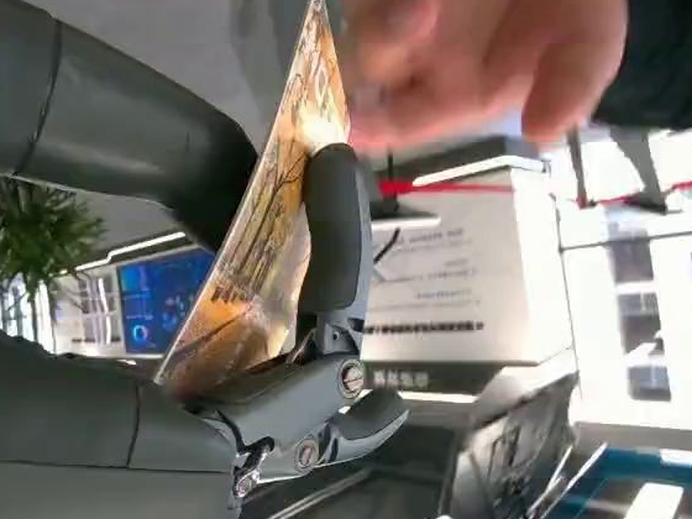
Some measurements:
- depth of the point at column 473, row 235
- 5090 millimeters
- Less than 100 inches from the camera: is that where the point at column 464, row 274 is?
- no
